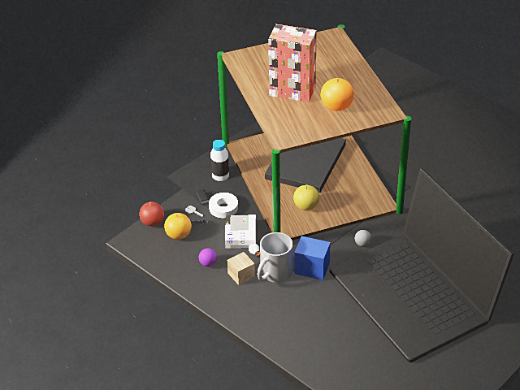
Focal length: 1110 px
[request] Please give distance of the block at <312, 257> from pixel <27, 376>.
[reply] 1.12 meters
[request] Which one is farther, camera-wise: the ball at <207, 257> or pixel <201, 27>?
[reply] pixel <201, 27>
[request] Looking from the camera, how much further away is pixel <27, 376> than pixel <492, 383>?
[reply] 0.87 meters
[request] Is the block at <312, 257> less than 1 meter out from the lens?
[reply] no
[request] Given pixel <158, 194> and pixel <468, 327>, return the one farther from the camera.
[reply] pixel <158, 194>
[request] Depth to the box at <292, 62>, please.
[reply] 2.53 meters
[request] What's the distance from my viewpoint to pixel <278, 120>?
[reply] 2.54 meters
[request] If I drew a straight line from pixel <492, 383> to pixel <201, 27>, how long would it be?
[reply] 2.52 meters
